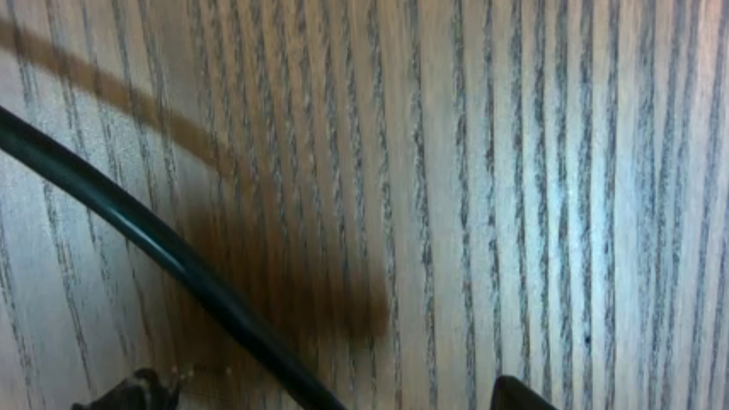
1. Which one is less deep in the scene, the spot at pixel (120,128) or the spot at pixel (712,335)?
the spot at pixel (120,128)
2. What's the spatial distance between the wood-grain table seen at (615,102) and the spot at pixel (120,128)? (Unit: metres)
0.097 meters
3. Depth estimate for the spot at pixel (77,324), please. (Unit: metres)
0.104 meters
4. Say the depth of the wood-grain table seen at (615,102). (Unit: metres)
0.115 meters
